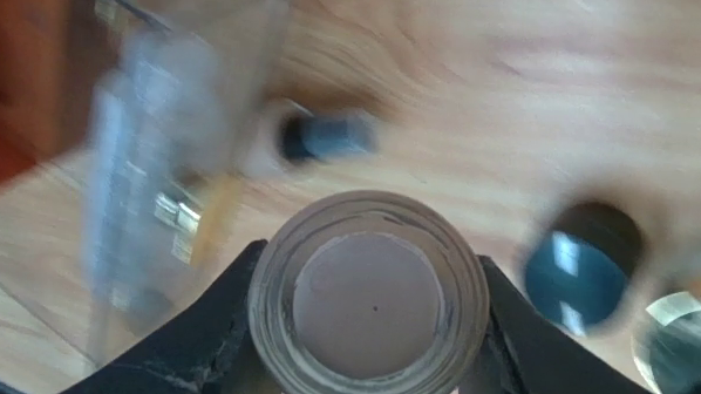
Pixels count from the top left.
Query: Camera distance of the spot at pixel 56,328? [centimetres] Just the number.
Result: 60.8
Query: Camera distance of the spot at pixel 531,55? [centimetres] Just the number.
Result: 29.4
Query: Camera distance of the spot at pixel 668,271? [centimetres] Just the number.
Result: 30.4
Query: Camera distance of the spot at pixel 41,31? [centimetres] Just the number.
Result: 32.6
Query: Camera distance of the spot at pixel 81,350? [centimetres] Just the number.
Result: 60.0
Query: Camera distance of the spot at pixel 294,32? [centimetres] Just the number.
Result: 35.1
